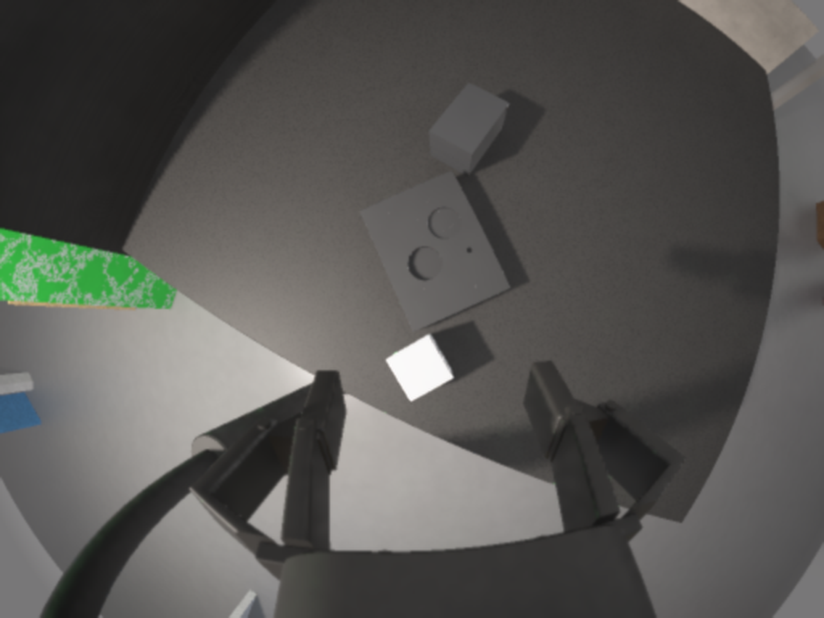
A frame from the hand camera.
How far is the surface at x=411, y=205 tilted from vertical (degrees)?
90
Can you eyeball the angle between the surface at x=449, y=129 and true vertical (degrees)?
89
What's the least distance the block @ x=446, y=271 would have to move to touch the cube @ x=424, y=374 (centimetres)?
1.0
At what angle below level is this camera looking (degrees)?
85
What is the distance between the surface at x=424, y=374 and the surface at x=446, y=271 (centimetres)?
12.5
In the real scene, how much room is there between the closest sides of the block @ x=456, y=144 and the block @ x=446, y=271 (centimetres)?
1.7
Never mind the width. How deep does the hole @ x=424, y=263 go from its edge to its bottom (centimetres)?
0.8
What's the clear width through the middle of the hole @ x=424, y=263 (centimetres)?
4.2
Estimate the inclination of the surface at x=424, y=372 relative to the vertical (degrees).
90
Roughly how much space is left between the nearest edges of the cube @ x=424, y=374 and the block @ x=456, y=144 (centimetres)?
21.9
